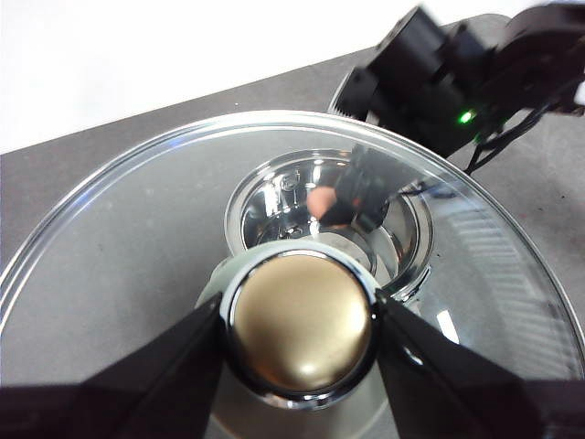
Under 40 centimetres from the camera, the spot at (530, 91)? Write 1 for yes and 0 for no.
1

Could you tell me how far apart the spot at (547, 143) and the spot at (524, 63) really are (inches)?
21.7 inches

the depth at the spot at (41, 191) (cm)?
68.3 centimetres

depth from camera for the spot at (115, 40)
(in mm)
692 millimetres

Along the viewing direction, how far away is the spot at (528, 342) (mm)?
208 millimetres

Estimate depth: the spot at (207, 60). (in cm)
80.5 centimetres

